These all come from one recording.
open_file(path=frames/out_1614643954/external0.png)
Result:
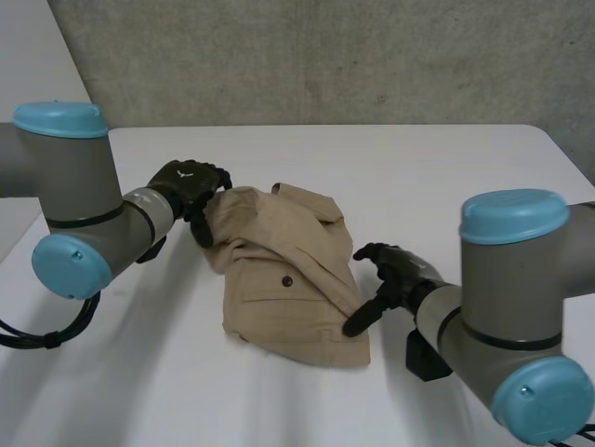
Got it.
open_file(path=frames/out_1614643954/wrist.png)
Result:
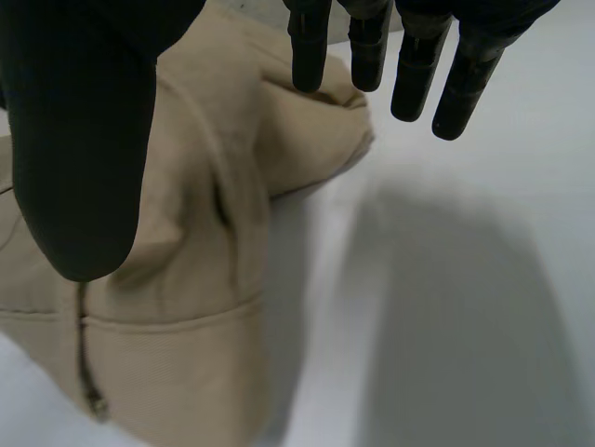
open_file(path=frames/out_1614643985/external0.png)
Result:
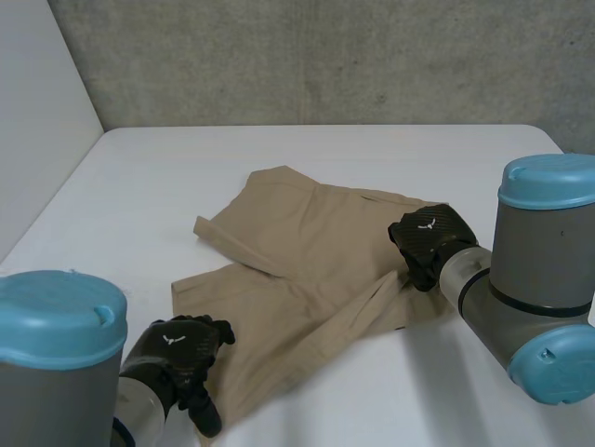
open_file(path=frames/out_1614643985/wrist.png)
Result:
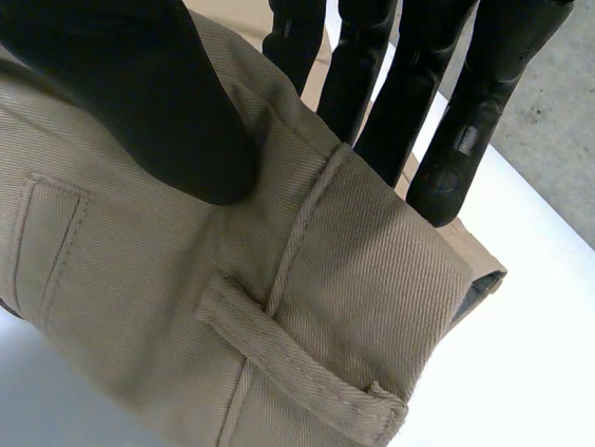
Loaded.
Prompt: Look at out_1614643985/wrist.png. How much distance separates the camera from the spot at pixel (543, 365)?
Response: Maybe 42.0 centimetres.

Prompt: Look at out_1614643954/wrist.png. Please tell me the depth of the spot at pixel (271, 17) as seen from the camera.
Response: Roughly 70.0 centimetres.

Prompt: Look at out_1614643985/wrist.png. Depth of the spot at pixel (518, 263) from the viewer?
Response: Depth: 48.3 centimetres.

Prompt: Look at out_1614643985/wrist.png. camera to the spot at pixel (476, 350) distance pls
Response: Depth: 39.0 centimetres.

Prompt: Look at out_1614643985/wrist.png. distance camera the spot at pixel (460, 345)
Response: 38.6 centimetres or so.

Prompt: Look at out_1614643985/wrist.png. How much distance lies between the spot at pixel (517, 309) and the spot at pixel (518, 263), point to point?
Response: ~6.4 centimetres

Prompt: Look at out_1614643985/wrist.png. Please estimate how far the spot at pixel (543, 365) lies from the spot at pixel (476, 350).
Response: Looks like 9.0 centimetres.

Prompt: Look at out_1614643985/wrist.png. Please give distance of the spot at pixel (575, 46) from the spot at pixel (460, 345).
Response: Somewhere around 43.6 centimetres.

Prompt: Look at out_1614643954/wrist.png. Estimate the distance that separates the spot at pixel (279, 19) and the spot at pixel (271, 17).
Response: Around 1.9 centimetres.

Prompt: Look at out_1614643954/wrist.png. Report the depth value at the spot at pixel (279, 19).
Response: Maybe 69.8 centimetres.

